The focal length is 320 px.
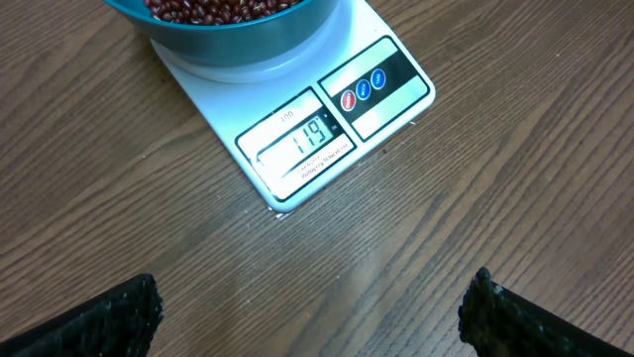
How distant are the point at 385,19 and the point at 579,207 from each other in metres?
0.213

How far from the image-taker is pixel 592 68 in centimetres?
26.8

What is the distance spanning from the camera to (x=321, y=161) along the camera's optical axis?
0.740 feet

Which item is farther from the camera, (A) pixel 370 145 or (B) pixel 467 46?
(B) pixel 467 46

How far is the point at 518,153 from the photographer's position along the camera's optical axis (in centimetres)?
24.9

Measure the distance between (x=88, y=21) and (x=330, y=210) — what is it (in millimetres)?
250

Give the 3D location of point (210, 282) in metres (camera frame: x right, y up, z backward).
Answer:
(-0.074, -0.070, -0.220)

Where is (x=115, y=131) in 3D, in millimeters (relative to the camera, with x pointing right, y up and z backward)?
(-153, 36, -241)

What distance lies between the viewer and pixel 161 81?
0.251 meters

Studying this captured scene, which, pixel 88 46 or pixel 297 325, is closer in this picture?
pixel 297 325

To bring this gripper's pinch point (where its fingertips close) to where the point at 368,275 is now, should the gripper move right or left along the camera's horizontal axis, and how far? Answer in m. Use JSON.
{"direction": "right", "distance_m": 0.036}

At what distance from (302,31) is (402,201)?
0.135 m

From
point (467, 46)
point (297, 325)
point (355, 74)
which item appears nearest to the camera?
point (297, 325)

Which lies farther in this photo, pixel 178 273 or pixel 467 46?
pixel 467 46

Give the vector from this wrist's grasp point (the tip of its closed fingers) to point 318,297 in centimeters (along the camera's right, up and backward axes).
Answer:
(0.1, -4.7, -12.5)

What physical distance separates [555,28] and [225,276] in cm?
33.8

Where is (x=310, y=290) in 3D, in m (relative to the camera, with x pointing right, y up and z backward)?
(-0.005, -0.076, -0.221)

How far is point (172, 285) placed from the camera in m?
0.219

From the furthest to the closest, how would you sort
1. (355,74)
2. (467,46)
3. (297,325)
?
(467,46), (355,74), (297,325)

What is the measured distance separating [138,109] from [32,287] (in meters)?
0.141

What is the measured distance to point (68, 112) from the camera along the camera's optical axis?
0.243 metres

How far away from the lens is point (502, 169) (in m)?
0.245

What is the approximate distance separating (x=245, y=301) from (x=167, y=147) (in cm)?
12.6

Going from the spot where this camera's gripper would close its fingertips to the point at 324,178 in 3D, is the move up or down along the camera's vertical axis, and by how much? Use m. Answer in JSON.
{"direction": "up", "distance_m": 0.035}

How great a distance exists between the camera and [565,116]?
257 millimetres

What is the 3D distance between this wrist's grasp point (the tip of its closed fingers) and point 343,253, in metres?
0.135

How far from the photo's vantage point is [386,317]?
21.9cm
